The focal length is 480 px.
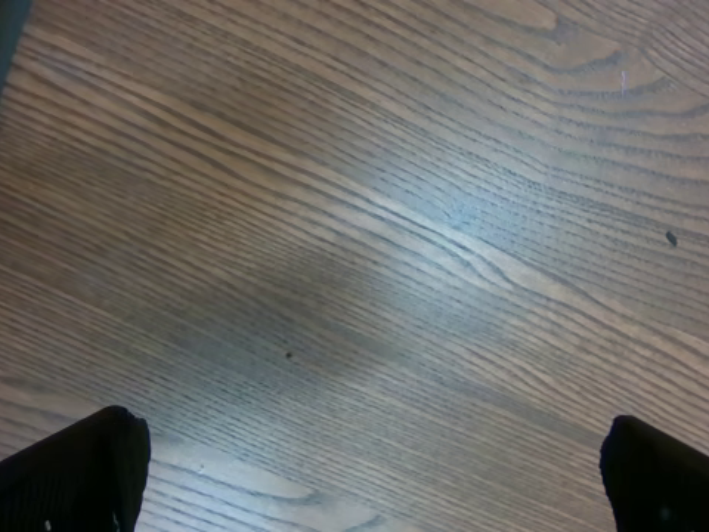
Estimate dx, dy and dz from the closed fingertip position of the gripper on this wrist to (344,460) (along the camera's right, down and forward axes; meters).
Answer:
(-0.008, 0.073, 0.169)

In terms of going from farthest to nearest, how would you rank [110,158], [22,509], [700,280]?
[700,280], [110,158], [22,509]

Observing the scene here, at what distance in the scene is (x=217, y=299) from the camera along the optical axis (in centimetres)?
25.0

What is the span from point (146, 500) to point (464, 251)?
0.217 m

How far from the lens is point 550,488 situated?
273 mm

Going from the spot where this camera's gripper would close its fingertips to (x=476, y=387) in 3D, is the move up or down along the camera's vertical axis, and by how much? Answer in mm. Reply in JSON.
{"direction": "down", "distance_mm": 34}

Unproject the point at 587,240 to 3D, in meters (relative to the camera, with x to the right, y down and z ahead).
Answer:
(0.127, -0.014, 0.258)

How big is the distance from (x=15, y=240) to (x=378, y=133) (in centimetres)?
18.9

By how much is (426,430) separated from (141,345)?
159mm

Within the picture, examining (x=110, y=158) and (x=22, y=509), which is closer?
(x=22, y=509)

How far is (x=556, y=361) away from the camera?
26.5 cm

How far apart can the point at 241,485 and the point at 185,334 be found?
3.50 inches

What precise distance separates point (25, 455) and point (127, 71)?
212 millimetres

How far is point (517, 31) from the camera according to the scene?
24.3cm

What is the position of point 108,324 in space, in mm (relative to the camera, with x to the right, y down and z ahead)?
(-126, 30, 249)

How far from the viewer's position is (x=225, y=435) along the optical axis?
0.259 metres

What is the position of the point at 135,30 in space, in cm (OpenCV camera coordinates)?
(-10.5, -11.3, 23.3)

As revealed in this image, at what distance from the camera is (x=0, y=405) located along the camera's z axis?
0.251 meters

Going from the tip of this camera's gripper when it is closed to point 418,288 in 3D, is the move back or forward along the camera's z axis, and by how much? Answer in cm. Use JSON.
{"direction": "forward", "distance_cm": 16.0}

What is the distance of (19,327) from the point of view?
0.810ft

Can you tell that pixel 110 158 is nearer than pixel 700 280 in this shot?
Yes

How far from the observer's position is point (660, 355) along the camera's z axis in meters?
0.268

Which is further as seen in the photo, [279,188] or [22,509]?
[279,188]

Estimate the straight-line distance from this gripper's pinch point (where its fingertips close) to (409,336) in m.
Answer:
0.165

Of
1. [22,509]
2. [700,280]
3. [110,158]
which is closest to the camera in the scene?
[22,509]

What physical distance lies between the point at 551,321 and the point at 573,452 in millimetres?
80

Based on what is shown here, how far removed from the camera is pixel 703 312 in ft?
0.875
